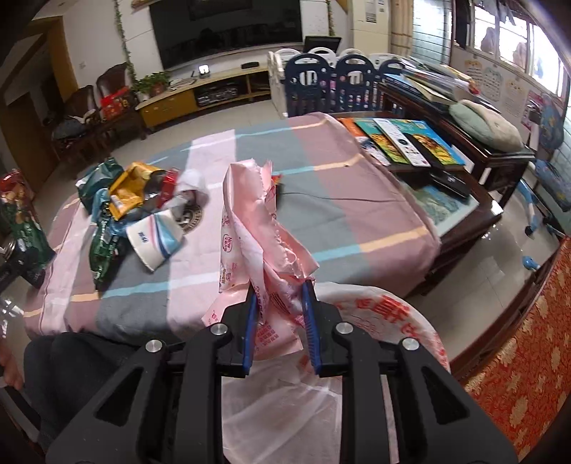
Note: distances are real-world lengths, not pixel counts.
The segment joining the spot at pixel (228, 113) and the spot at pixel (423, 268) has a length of 2.223 m.
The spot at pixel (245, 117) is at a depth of 1.826 m.
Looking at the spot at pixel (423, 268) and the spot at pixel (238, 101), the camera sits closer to the spot at pixel (423, 268).
